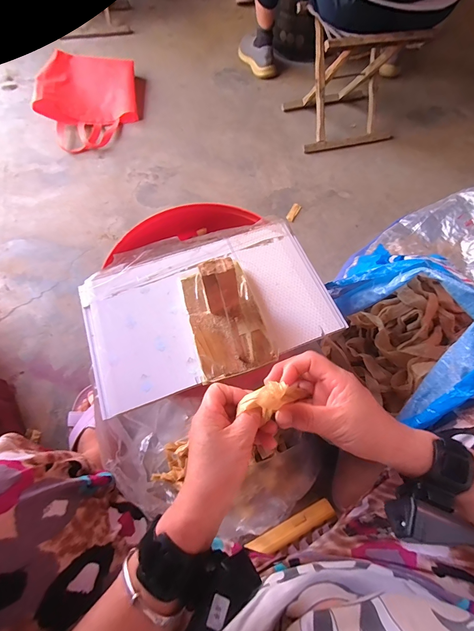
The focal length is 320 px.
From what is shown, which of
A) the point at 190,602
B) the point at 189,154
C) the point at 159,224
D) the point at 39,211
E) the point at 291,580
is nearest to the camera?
the point at 190,602

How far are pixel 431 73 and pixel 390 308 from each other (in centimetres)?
119.2

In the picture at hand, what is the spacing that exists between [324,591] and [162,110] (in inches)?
54.63

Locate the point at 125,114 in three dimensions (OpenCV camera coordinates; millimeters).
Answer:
(-398, -720, 1125)

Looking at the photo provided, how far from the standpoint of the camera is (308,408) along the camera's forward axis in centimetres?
27.9

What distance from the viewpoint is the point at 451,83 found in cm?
121.1

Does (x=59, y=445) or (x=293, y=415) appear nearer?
(x=293, y=415)

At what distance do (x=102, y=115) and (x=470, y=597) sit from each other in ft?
4.848

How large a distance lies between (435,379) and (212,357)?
28.6 centimetres

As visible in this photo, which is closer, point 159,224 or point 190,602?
point 190,602

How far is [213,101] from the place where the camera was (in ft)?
3.864

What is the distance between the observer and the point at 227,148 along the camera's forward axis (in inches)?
41.87

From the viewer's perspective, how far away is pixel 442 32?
4.042 ft

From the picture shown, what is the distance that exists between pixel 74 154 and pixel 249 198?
61.5 centimetres

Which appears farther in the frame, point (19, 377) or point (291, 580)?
point (19, 377)

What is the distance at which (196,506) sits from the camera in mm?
252

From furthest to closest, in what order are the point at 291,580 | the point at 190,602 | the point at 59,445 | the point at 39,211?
1. the point at 39,211
2. the point at 59,445
3. the point at 291,580
4. the point at 190,602

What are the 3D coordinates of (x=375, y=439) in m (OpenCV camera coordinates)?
(0.117, 0.106, 0.267)

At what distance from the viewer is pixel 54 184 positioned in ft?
3.290

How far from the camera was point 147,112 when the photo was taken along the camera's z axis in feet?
3.828

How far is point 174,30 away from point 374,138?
1.075m

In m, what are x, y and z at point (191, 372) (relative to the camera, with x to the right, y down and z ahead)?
(-0.054, 0.069, 0.376)

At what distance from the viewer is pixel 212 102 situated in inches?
46.38
